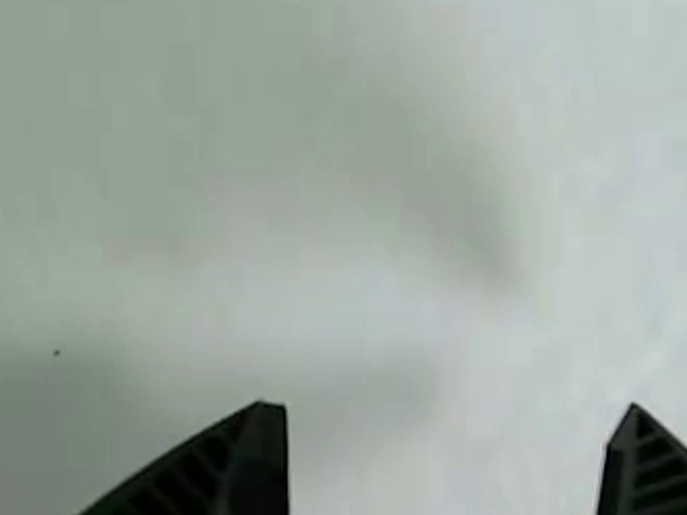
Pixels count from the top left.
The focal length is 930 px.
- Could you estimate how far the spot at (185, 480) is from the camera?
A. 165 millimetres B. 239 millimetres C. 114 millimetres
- C.
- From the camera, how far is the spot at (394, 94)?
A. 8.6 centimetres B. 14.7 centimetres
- B.
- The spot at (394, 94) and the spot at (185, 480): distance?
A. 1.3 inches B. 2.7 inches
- B.
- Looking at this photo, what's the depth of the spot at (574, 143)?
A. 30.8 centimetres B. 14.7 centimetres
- B.
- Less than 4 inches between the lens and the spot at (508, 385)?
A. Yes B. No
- B.
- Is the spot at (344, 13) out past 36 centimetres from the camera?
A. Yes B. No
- B.
